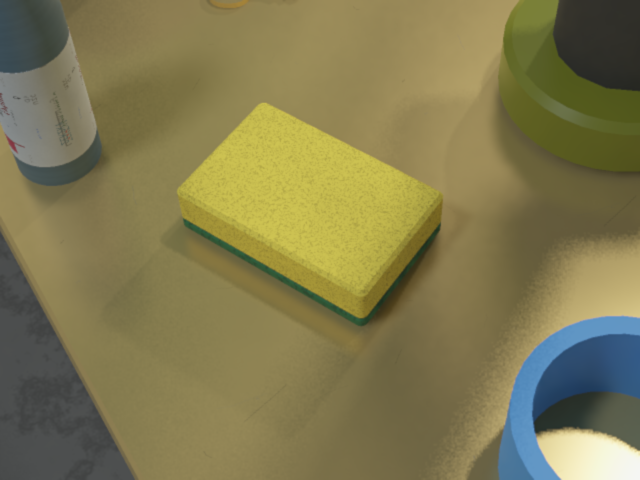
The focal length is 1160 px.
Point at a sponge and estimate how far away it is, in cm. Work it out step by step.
Location: (312, 212)
Opposite edges: (213, 152), (411, 266)
Apparent size = sqrt((411 - 213)^2 + (266 - 152)^2) = 228 px
True size ≈ 10.8 cm
Distance from the camera = focal length * true size / apparent size = 1160 * 10.8 / 228 = 54.9 cm
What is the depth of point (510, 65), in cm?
56.8
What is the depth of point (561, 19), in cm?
55.4
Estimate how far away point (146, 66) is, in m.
0.620
